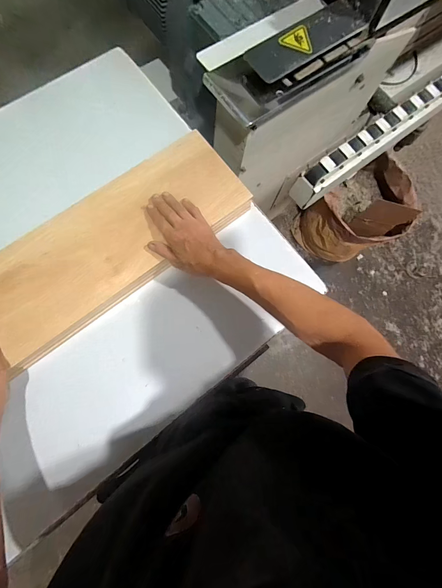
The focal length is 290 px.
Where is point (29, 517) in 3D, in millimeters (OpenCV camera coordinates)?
(-304, 355, 454)

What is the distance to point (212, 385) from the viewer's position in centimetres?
50.7

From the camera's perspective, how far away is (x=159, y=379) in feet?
1.638

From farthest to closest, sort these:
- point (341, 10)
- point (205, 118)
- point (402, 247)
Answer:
point (402, 247)
point (205, 118)
point (341, 10)

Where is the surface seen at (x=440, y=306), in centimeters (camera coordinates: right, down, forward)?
(119.9, 6.8, 155.6)

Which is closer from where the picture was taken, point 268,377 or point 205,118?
point 205,118

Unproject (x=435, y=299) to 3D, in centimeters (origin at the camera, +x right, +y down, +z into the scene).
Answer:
(116.7, 2.8, 155.5)

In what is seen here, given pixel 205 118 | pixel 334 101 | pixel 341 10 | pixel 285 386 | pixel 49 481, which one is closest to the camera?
pixel 49 481

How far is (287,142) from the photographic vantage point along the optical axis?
725 millimetres

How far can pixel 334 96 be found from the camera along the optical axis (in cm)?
68.4

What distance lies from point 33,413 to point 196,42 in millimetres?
830

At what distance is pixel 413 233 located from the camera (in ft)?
5.173

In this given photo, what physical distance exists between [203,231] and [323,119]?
540mm

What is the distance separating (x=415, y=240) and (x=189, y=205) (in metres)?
1.568

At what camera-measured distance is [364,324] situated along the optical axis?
36.4 centimetres

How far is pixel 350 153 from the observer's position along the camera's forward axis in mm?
518

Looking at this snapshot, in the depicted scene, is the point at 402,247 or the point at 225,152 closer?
the point at 225,152

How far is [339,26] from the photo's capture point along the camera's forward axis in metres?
0.532

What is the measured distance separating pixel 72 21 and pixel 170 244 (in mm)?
2089

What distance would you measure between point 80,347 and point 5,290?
0.149 m

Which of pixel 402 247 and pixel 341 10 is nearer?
pixel 341 10

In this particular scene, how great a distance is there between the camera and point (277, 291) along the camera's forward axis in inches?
16.03

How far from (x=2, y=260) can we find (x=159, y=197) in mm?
279
